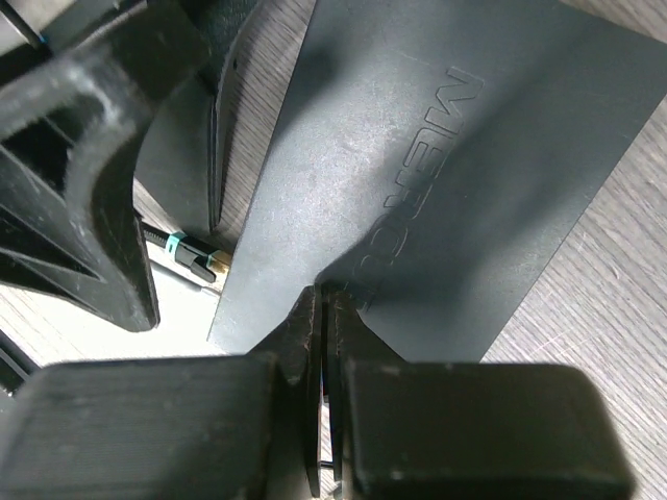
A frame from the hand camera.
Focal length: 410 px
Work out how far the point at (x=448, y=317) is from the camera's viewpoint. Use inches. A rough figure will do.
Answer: I'd say 6 inches.
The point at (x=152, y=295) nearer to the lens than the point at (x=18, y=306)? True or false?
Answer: true
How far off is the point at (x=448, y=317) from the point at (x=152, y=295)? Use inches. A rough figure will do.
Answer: Around 4 inches, point to point.
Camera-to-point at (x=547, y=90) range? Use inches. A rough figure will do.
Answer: Around 5 inches.
